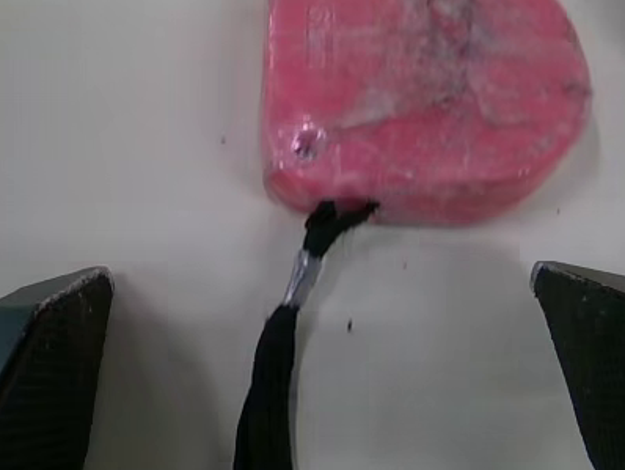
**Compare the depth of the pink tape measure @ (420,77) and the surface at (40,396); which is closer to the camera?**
the surface at (40,396)

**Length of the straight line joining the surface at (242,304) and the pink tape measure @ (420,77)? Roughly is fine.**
0.05 metres

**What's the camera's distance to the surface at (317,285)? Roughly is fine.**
0.10 metres

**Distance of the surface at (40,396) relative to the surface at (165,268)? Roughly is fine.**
0.04 metres

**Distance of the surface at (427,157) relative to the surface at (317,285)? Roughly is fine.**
0.03 metres

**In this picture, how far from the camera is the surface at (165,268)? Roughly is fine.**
0.10 metres

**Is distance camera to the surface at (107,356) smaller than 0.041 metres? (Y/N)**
N

